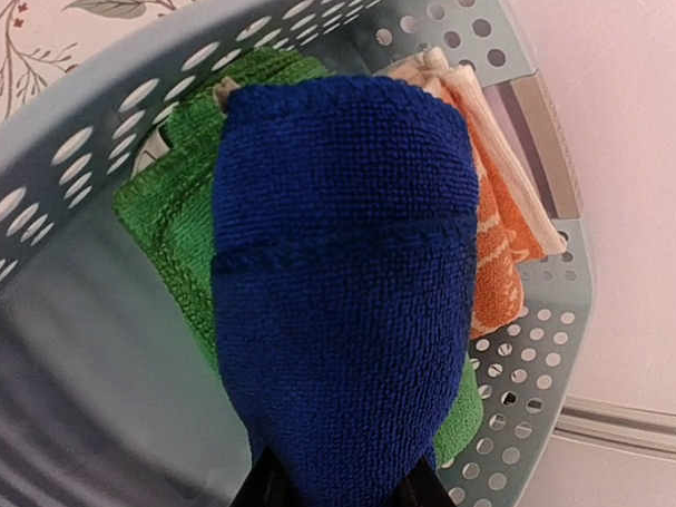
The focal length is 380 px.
Query: Distance of the pale blue perforated plastic basket @ (79, 145) from the lens?
Result: It's 5.3 centimetres away.
Query: Who is nearer to the camera, the bright green cloth @ (168, 212) or the orange-red cloth @ (496, 245)?
Result: The bright green cloth is nearer the lens.
Query: What's the camera's distance to the royal blue terry towel @ (345, 302)?
Result: 5.9 centimetres from the camera.
Query: How far into the scene is the spot at pixel (187, 107), counting from the camera?
Result: Roughly 8.0 centimetres.
Query: Say the depth of the spot at pixel (451, 300).
Result: Around 6.5 centimetres.
